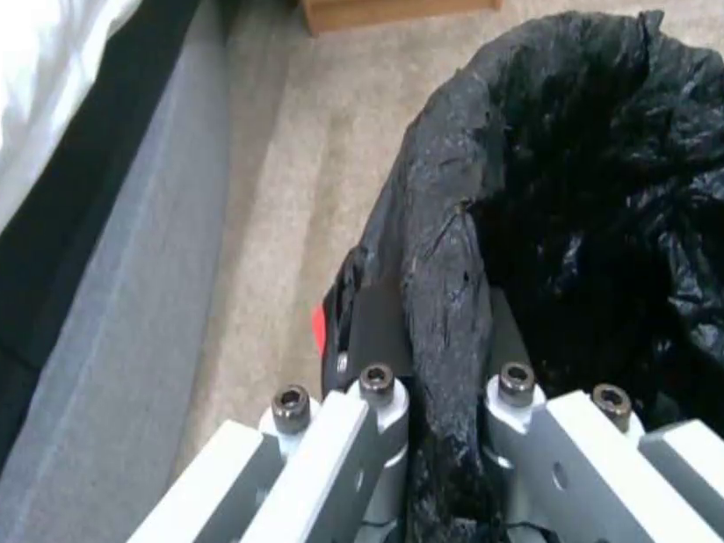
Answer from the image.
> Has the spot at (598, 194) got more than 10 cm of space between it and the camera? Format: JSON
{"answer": true}
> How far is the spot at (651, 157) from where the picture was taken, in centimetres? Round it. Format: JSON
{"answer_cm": 17}
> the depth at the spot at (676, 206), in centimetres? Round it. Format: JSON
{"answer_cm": 17}
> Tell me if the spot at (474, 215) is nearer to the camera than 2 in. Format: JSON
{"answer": false}
